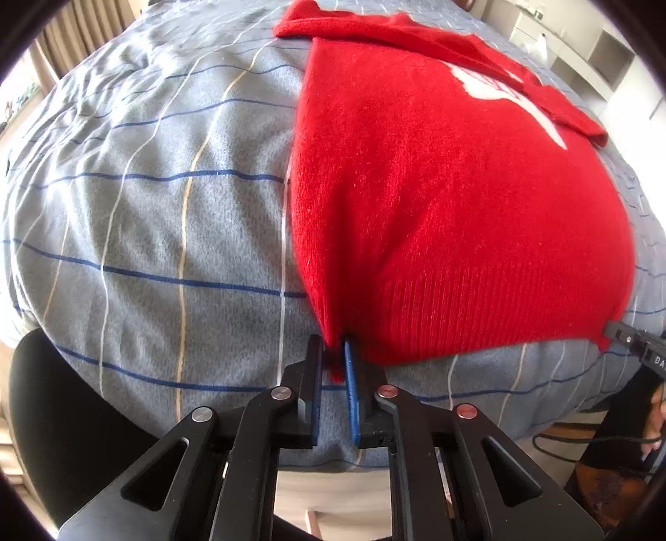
<question>If I'm looking through this camera, how far away is the surface at (338,183)? Tell me briefly.</question>
<answer>It's about 3.9 in away.</answer>
<question>If I'm looking through this camera, how far away is the surface at (240,179)? Tell me briefly.</question>
<answer>It's about 4.1 in away.</answer>
<question>If I'm looking through this camera, how far away is the surface at (154,386)? Tell me briefly.</question>
<answer>It's about 3.6 in away.</answer>
<question>If I'm looking through this camera, how far away is the surface at (111,333)? Tell me briefly.</question>
<answer>It's about 3.5 in away.</answer>
<question>If I'm looking through this camera, how far away is the surface at (458,264)? Tell me briefly.</question>
<answer>It's about 4.0 in away.</answer>
